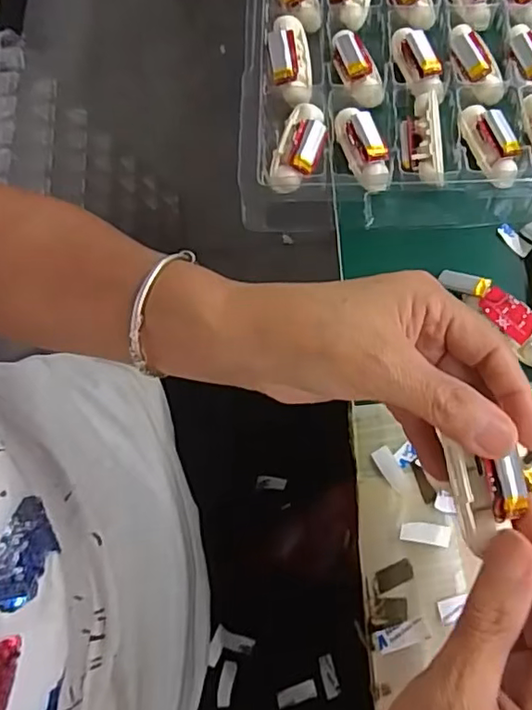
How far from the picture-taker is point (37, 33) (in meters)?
1.317

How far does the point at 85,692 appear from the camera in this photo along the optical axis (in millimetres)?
349

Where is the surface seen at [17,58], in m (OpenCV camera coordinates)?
(-0.333, -0.425, 0.834)

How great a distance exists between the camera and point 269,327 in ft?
0.778

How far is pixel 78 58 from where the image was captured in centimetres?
139.5

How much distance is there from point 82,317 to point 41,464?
11.3 centimetres

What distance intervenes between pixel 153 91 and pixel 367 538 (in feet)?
4.550

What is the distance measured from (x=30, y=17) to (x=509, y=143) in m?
1.394

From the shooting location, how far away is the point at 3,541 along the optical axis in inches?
11.63

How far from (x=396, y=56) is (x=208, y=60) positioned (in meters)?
1.157

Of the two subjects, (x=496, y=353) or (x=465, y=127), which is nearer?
(x=496, y=353)

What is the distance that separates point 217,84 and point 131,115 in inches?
9.13

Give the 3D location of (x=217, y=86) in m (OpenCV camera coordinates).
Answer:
(-0.109, -0.687, 1.395)

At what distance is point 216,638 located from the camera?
0.455 meters

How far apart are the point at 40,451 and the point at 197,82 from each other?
4.125 ft

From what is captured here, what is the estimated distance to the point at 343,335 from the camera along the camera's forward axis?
0.225 m

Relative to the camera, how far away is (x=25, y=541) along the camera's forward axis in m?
0.304

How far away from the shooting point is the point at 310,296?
24.1 centimetres

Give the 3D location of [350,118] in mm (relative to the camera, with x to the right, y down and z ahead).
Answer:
(59, -162, 357)
